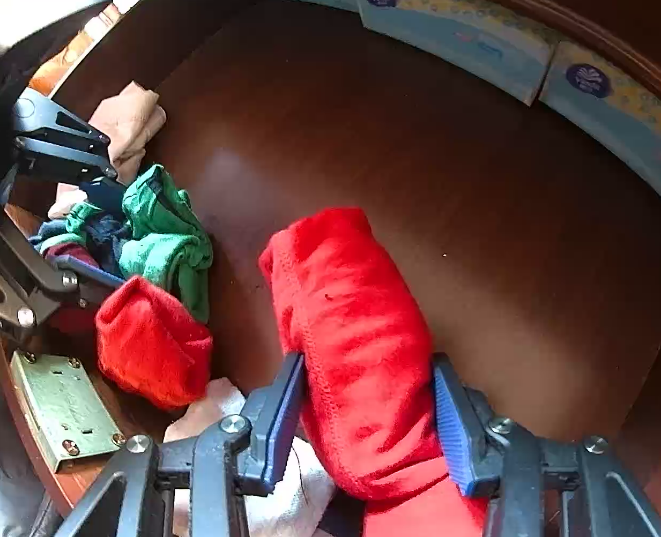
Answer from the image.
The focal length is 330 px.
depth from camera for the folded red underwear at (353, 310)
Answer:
10.0 cm
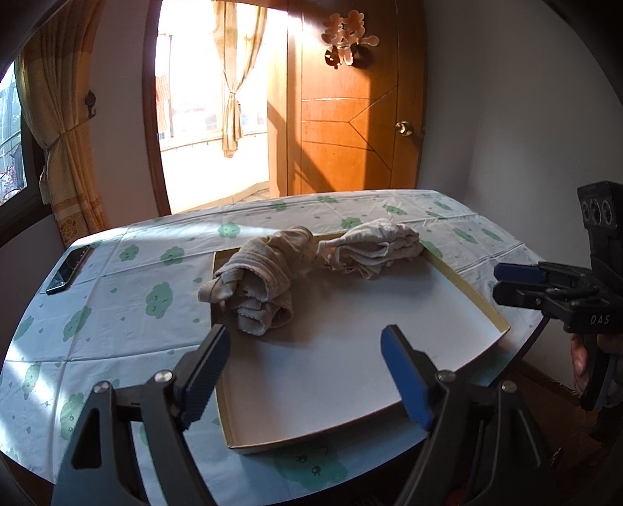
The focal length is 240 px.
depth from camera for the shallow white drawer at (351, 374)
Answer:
20.1 cm
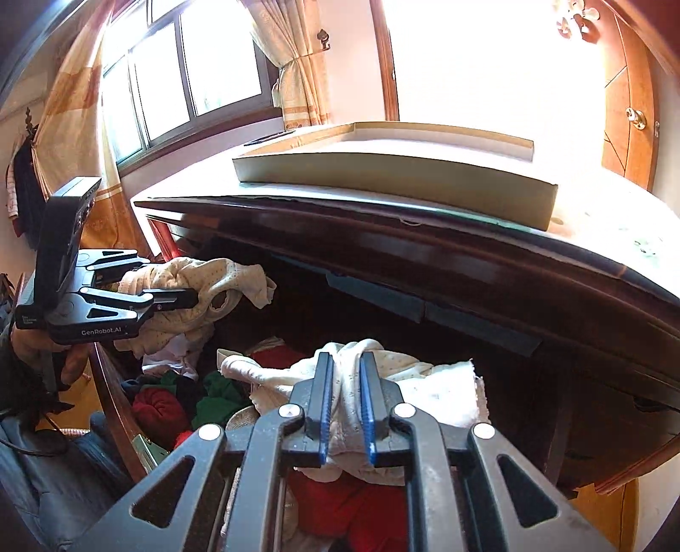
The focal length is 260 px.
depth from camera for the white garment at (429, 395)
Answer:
10.3 cm
